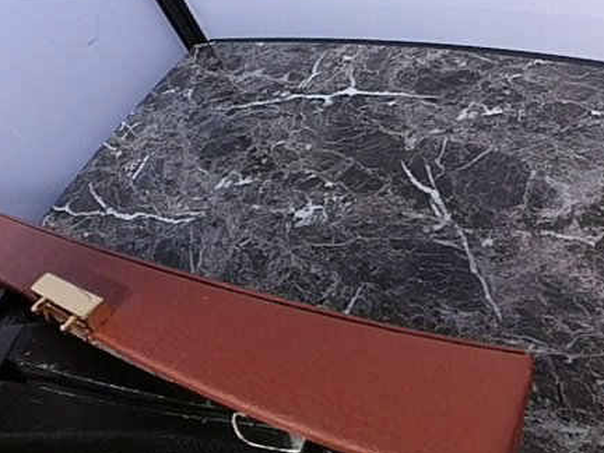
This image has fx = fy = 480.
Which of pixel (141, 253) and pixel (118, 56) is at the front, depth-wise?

pixel (141, 253)

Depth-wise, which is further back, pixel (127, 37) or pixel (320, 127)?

pixel (127, 37)

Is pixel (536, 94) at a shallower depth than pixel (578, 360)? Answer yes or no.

No.

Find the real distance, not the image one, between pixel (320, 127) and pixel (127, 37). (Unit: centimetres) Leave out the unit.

41.9

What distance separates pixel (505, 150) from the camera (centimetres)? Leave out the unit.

37.4

